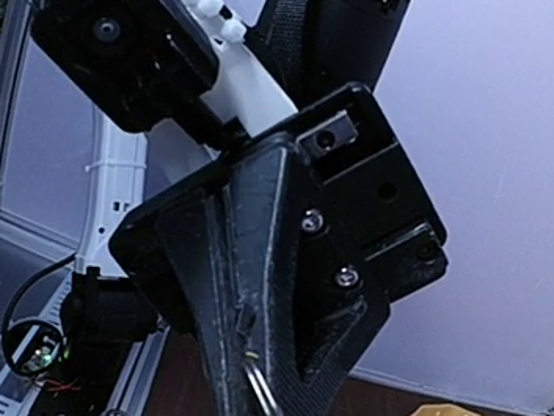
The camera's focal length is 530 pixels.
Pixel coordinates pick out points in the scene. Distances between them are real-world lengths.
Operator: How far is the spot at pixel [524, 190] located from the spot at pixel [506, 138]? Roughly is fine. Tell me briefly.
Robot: Straight line: 8 centimeters.
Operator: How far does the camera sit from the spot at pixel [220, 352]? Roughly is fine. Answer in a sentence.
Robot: I'd estimate 11 centimeters.
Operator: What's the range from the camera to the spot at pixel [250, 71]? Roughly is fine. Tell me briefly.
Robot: Estimated at 17 centimeters.
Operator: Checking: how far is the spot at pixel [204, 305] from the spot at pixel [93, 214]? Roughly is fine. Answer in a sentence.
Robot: It comes to 38 centimeters.
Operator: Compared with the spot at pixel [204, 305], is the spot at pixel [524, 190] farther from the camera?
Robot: Yes.
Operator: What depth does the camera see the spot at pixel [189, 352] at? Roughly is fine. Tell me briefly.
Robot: 65 centimeters or so.
